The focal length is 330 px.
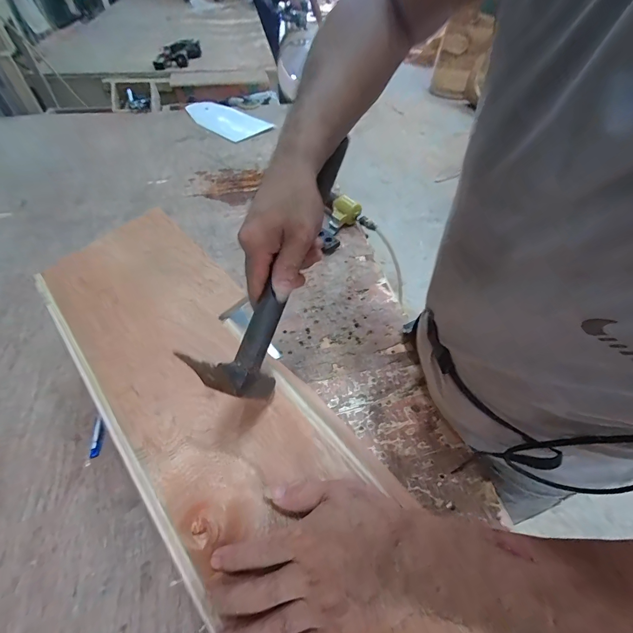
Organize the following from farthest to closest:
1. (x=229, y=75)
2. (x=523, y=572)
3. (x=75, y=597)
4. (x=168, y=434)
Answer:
1. (x=229, y=75)
2. (x=75, y=597)
3. (x=168, y=434)
4. (x=523, y=572)

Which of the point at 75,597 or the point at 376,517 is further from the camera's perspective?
the point at 75,597

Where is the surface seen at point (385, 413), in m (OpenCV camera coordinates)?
(0.113, 0.161, 0.538)

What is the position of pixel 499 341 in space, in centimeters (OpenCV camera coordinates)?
(15.0, 2.0, 26.6)

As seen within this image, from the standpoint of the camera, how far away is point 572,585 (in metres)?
0.19

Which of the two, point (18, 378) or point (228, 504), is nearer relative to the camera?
point (228, 504)

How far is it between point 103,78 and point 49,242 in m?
1.25

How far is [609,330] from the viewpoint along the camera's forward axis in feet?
0.60

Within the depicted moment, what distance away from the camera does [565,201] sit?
0.19 meters

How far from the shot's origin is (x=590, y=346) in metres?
0.20

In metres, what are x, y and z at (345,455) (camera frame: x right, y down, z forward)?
(0.028, 0.137, 0.321)

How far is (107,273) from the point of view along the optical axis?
48.0cm

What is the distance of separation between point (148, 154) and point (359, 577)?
3.974 feet

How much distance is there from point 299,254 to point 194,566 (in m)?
0.29

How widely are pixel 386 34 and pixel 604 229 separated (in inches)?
10.78

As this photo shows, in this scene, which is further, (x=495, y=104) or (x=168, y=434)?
(x=168, y=434)

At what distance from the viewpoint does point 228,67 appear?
1.66 metres

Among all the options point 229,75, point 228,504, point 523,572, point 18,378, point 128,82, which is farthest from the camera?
point 229,75

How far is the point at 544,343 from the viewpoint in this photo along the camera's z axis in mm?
228

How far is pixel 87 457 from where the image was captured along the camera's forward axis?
485 mm

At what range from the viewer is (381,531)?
0.806ft

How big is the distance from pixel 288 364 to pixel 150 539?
31.1 cm

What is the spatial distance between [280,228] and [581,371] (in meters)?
0.25
